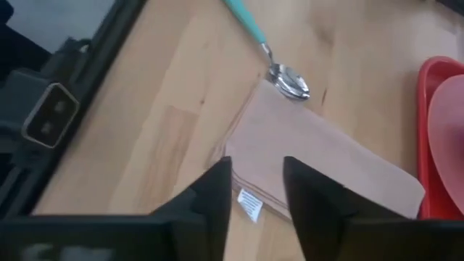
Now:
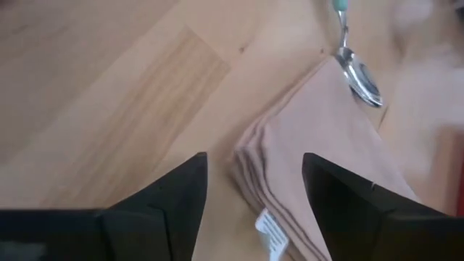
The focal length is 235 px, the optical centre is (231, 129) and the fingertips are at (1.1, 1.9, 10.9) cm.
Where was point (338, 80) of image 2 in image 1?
[272, 92]
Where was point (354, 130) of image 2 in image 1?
[297, 119]
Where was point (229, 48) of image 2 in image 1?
[194, 104]
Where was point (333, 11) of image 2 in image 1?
[259, 45]
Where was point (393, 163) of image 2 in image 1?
[339, 131]
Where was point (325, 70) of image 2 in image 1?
[260, 91]
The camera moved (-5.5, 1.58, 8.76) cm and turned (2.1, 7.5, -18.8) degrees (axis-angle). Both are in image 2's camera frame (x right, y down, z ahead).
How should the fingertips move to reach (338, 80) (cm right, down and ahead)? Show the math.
In image 1: (272, 92)
Lens distortion: small
With the camera's turn undone = (272, 92) rotated by (-2.1, -7.5, 18.8) degrees = (249, 111)
Disparity in x = 249 − 338 = -89 px
Pixels from centre = 249 − 231 = 18 px
Depth = (focal length × move right − pixels from centre × move ahead) ÷ disparity = (235 × (-5.5) − 18 × 8.76) ÷ (-89) = (-1292.5 − 157.68) ÷ (-89) = -1450.18 ÷ (-89) = 16.3 cm
Right of the camera = (x − centre x) × depth ÷ focal length = (338 − 231) × 16.3 ÷ 235 = 7.4 cm
Down from the camera = (y − centre y) × depth ÷ focal length = (80 − 129) × 16.3 ÷ 235 = -3.4 cm
Offset = (right, down, depth) − fingertips = (7.4, -3.4, 16.3) − (1.1, 1.9, 10.9) = (6.3, -5.3, 5.4) cm
Between the fingers? no
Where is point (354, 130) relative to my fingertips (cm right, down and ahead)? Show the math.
In image 1: (297, 119)
Lens distortion: small
With the camera's turn undone = (297, 119) rotated by (-2.1, -7.5, 18.8) degrees = (264, 144)
Disparity in x = 264 − 354 = -90 px
Pixels from centre = 264 − 231 = 33 px
Depth = (focal length × move right − pixels from centre × move ahead) ÷ disparity = (235 × (-5.5) − 33 × 8.76) ÷ (-90) = (-1292.5 − 289.08) ÷ (-90) = -1581.58 ÷ (-90) = 17.6 cm
Right of the camera = (x − centre x) × depth ÷ focal length = (354 − 231) × 17.6 ÷ 235 = 9.2 cm
Down from the camera = (y − centre y) × depth ÷ focal length = (130 − 129) × 17.6 ÷ 235 = 0.1 cm
Offset = (right, down, depth) − fingertips = (9.2, 0.1, 17.6) − (1.1, 1.9, 10.9) = (8.1, -1.8, 6.7) cm
Between the fingers? no
